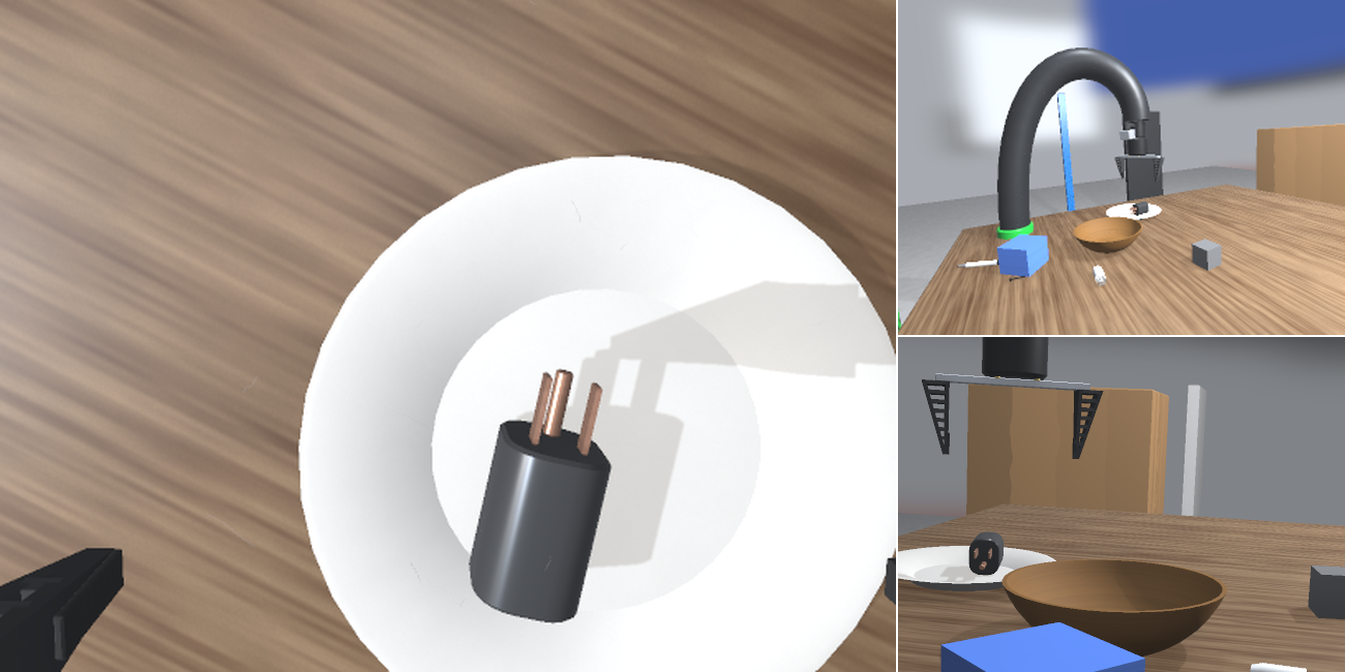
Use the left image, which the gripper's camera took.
Q1. Sideways, where's the plug compared to the fingertips?
A1. right by 0.016 meters

Q2. Teleop check — nudging the hand 0.17 meters forward, would it still be short of the plug?
A2. no

